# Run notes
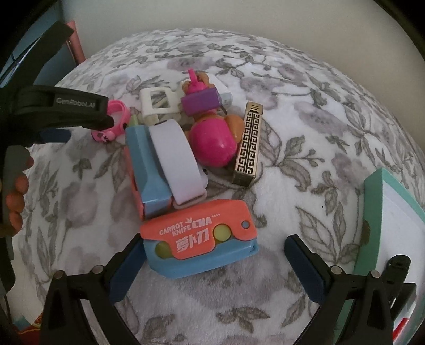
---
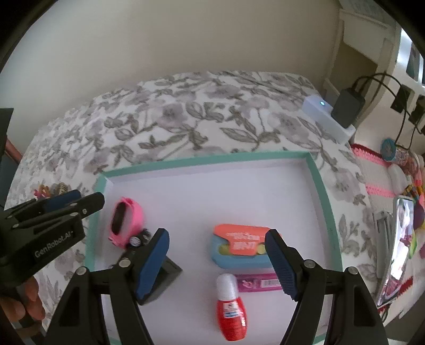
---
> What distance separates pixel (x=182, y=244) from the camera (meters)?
0.174 m
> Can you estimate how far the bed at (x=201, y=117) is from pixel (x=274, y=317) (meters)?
0.313 m
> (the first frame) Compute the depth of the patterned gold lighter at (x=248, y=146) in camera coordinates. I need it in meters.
0.117 m
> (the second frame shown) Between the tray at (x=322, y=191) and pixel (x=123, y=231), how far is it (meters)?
0.253 m
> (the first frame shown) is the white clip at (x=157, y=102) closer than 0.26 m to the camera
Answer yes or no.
yes
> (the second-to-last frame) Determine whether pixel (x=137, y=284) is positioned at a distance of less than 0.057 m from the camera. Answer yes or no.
no
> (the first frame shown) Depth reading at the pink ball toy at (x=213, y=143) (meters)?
0.102 m
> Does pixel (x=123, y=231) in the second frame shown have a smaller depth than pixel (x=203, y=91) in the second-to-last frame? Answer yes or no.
no
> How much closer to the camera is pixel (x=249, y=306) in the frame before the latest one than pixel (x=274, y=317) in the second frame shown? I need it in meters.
0.036 m
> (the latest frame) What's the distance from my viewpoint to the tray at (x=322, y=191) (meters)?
0.165 m
